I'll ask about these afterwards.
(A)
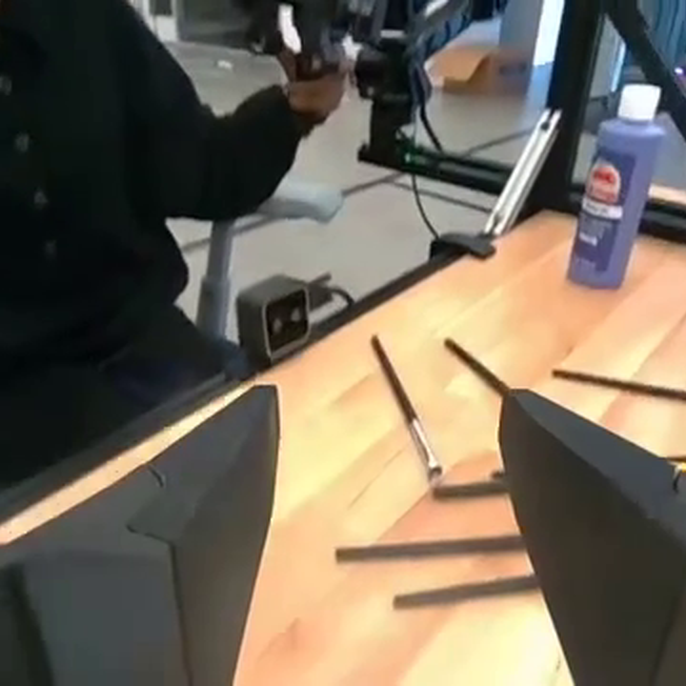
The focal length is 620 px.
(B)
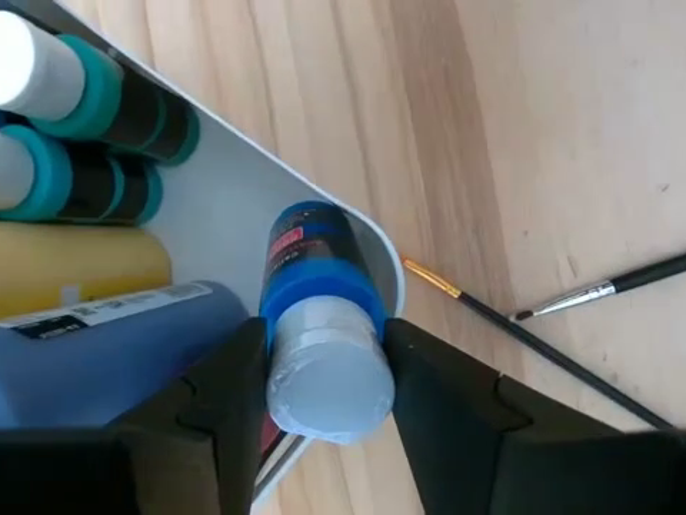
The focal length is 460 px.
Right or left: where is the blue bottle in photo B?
left
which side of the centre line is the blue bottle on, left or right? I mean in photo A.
right
